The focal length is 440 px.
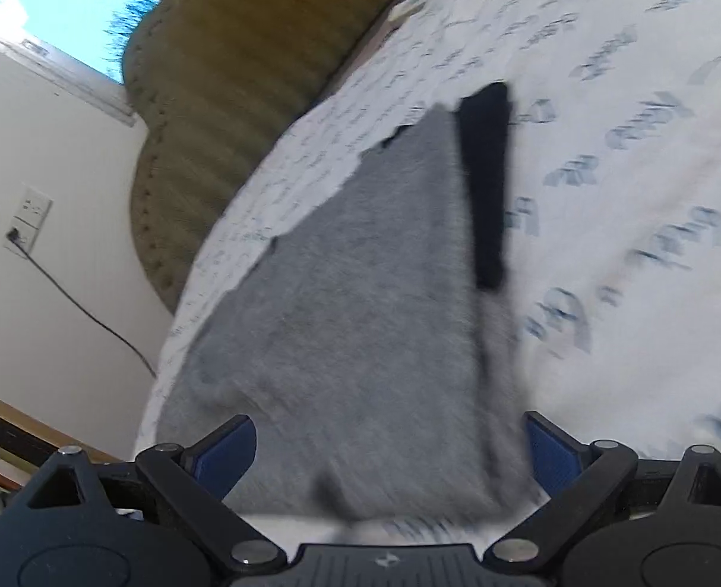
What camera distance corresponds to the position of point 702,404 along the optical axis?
0.086 meters

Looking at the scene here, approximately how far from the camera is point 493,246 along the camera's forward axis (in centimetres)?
18.6

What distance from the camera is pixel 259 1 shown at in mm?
1024

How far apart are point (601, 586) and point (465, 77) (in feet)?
1.120

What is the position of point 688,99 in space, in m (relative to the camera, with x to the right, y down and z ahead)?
(0.127, -0.079, 0.128)

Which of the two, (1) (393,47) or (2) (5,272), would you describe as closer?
(1) (393,47)

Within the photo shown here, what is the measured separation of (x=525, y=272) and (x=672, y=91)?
103mm

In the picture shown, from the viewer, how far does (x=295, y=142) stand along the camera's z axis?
0.705 meters

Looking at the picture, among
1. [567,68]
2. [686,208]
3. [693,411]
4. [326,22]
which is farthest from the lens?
[326,22]

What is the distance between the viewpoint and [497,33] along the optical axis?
12.11 inches

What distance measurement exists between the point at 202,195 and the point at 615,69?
1049 millimetres

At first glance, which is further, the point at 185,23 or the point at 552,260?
the point at 185,23

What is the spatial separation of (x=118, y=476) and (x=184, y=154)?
3.639ft

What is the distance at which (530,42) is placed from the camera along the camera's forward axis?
0.253 metres

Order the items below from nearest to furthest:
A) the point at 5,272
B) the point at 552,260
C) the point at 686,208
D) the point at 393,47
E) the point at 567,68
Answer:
1. the point at 686,208
2. the point at 552,260
3. the point at 567,68
4. the point at 393,47
5. the point at 5,272

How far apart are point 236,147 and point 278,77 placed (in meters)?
0.227

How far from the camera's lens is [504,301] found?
0.169 m

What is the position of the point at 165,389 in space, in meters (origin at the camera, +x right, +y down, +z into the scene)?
(-0.299, 0.142, 0.625)

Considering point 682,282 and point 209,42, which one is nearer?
point 682,282

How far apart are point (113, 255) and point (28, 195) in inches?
12.36

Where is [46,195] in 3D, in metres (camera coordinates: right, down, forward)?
(-0.836, -0.269, 0.949)

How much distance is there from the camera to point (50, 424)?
0.977 metres

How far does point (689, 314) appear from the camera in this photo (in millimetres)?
101
